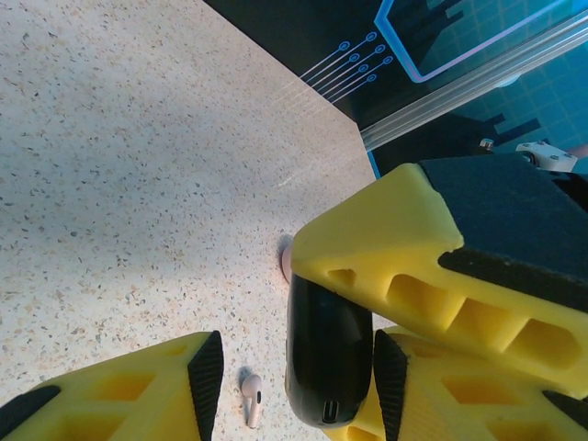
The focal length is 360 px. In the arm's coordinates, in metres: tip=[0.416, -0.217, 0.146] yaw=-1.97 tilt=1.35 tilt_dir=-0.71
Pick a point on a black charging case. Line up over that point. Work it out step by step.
Black charging case: pixel (328, 363)
Where the gripper would land: (298, 351)
Offset right in the picture ≈ -0.004 m
Offset up in the picture ≈ -0.007 m
Picture right, in the arm's axes = (cos(yaw), sin(yaw)) = (cos(-1.97), sin(-1.97)) = (-0.389, -0.921)
Picture up, in the arm's axes = (-sin(yaw), cos(yaw)) = (0.921, -0.389)
Move = offset right × picture right + offset up × picture up = -0.004 × (-0.389, -0.921) + (-0.007) × (0.921, -0.389) = (-0.005, 0.006) m
Target = tip + move = (0.416, -0.217) + (-0.005, 0.006) = (0.411, -0.211) m
Length of the move = √((-0.005)² + 0.006²) = 0.008 m
Lined up before moving (within 0.02 m)? 0.008 < 0.02, so yes
